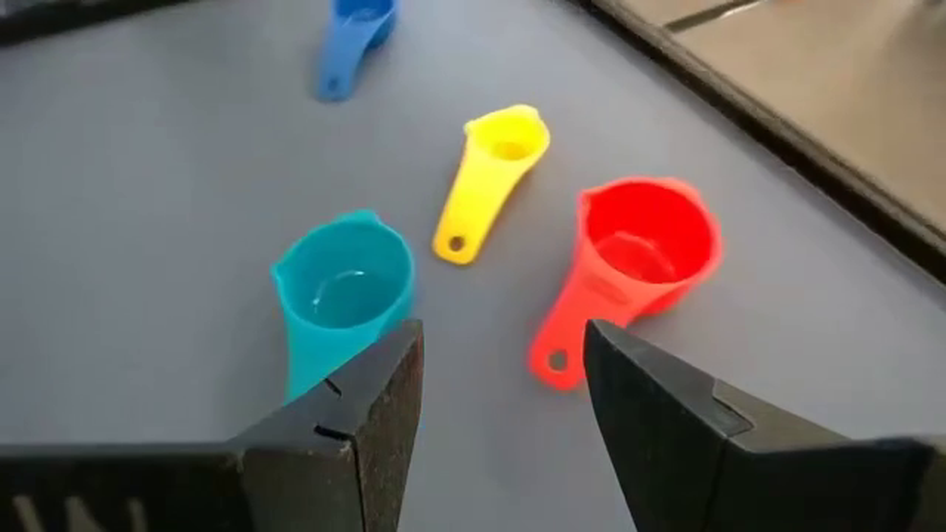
is the gripper right of the blue measuring cup located at (343, 274)
a: No
b: Yes
b
Which direction, left or right, aligns the end effector with the red cup located at (648, 250)?
a: right
b: left
a
